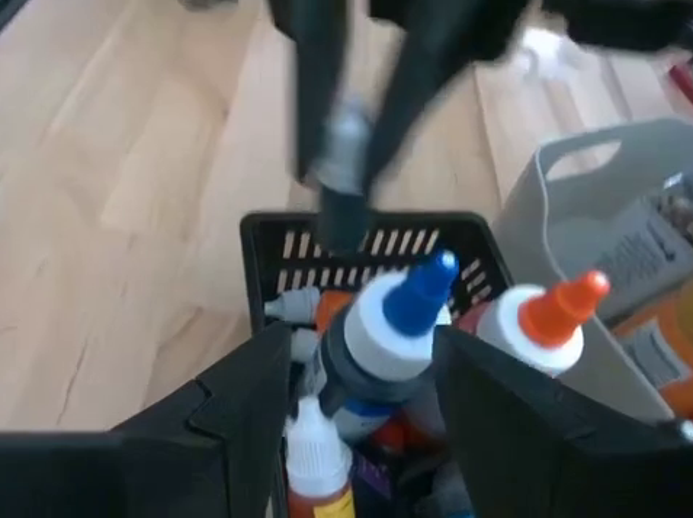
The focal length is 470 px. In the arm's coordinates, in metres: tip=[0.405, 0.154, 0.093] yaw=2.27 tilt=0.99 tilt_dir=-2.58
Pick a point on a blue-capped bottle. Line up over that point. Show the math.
Blue-capped bottle: at (392, 322)
Where the gripper would land: (344, 384)
Gap right in the picture ≈ 0.008 m
Gap up in the picture ≈ 0.010 m
Picture right, in the arm's axes = (cos(yaw), sin(yaw)) = (cos(2.27), sin(2.27)) = (-0.644, 0.765)
Picture up, in the arm's axes = (-sin(yaw), cos(yaw)) = (-0.765, -0.644)
Move = gap right * picture right + gap up * picture up = 0.008 * (-0.644, 0.765) + 0.010 * (-0.765, -0.644) = (-0.013, 0.000) m
Goal = tip + move = (0.405, 0.154) + (-0.013, 0.000) = (0.392, 0.154) m
Length of the move = sqrt((-0.013)^2 + 0.000^2) = 0.013 m
Lined up before moving (within 0.02 m)? 0.013 < 0.02, so yes
